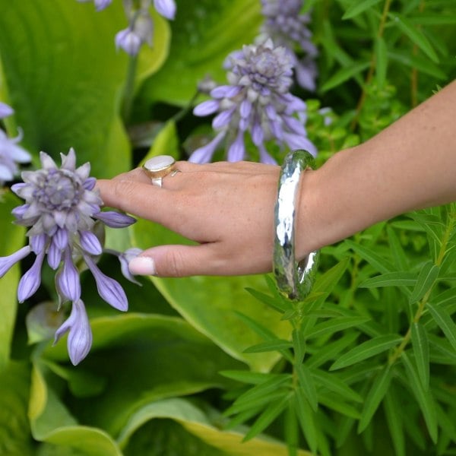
Q1. Set the gripper width for the pale stone ring at (159, 168): how wide is it?
A1. 17 mm

Q2. Set the gripper width for the purple flower at (255, 105): how wide is it?
A2. 79 mm

Q3. Report the longest visible dimension of the silver bangle at (285, 231).
A3. 71 mm

Q4. Work out how far the silver bangle at (285, 231) is from the camera's viewpoint.
A4. 491 mm

